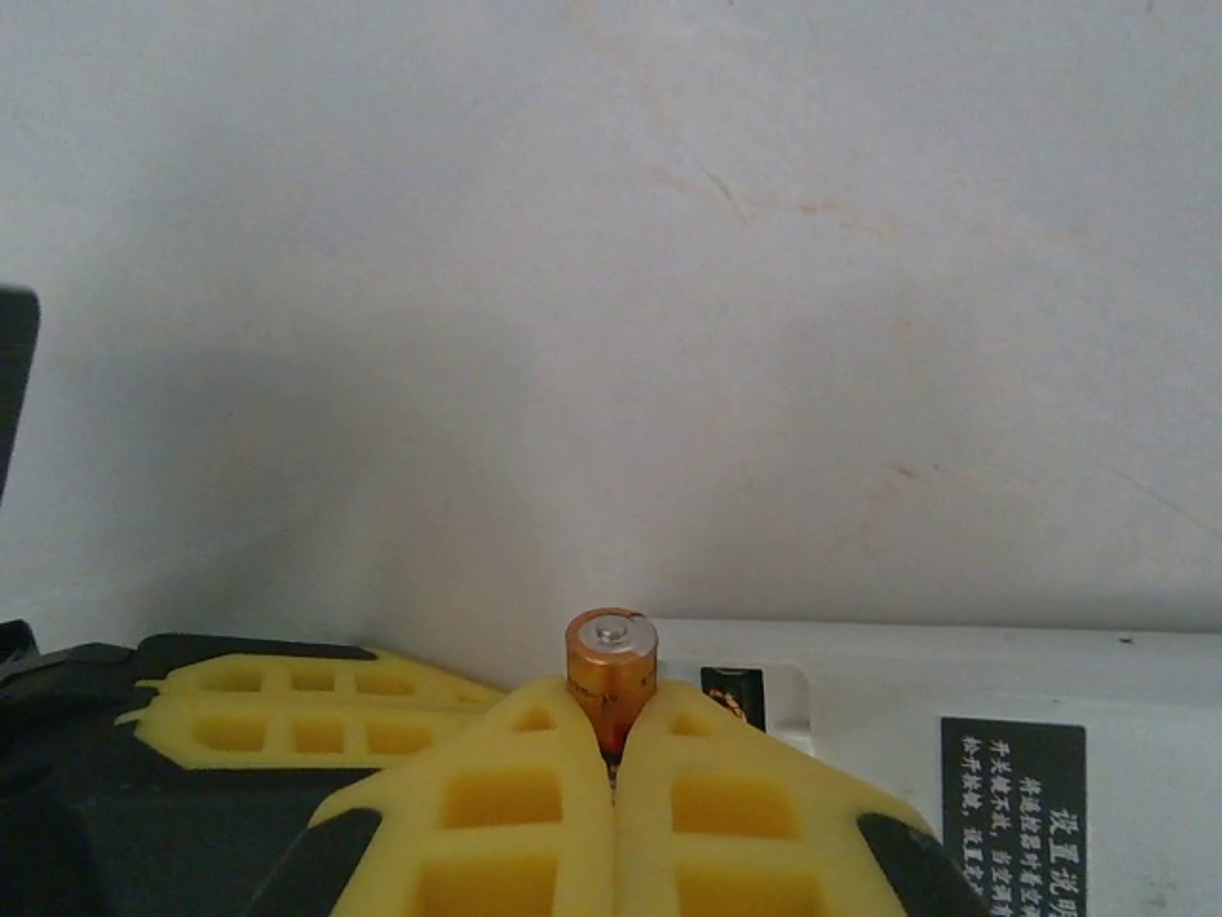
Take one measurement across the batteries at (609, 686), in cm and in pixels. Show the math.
Physical span ≈ 1.0 cm
Opposite edges: (568, 686), (657, 686)
Span in pixels = 657 - 568 = 89 px
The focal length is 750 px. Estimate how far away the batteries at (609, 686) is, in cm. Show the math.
Distance = focal length · physical span / span in pixels = 750 · 1.0 / 89 = 8.4 cm
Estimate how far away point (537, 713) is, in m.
0.082
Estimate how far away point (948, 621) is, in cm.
11.5
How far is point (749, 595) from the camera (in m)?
0.124
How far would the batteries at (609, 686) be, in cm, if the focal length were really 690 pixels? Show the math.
Distance = focal length · physical span / span in pixels = 690 · 1.0 / 89 = 7.8 cm
